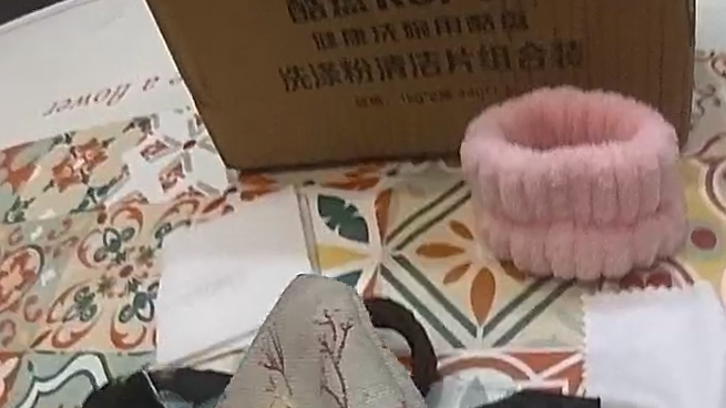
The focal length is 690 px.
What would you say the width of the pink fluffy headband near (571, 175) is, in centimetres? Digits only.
7.4
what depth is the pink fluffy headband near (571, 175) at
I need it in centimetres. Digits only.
22.5
